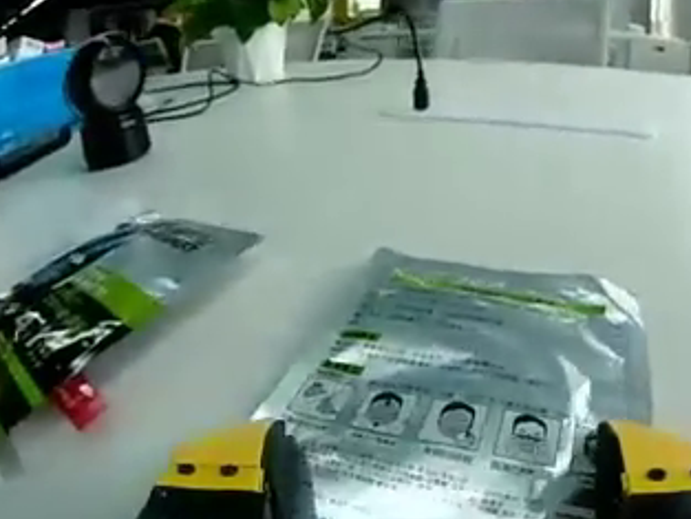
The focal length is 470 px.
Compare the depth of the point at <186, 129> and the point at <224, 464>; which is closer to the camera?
point at <224, 464>
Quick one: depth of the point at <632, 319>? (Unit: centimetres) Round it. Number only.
15
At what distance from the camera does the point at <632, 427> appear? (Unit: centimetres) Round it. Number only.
8
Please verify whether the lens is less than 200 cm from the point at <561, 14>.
Yep.
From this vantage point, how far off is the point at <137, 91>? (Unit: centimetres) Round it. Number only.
46
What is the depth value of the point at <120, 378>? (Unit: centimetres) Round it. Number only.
17
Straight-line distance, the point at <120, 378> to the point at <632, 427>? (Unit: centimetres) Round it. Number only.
17
